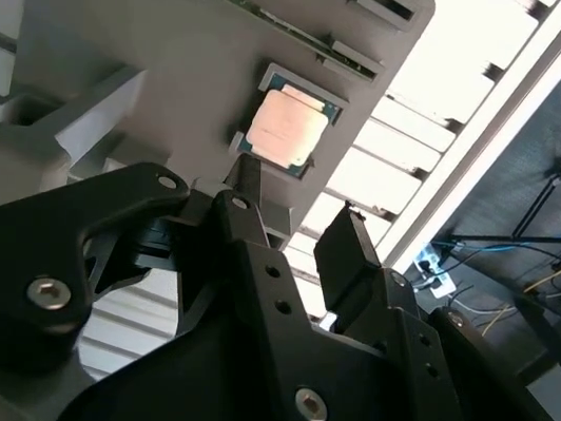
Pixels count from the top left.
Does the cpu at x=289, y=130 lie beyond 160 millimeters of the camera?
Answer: Yes.
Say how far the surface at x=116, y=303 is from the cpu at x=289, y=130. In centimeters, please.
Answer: 22.4 centimeters.
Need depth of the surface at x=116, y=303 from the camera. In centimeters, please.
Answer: 36.3 centimeters.
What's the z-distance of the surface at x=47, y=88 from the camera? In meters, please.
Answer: 0.266 meters.
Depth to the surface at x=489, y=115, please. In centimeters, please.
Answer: 28.8 centimeters.
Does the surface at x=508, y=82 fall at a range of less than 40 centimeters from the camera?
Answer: Yes.
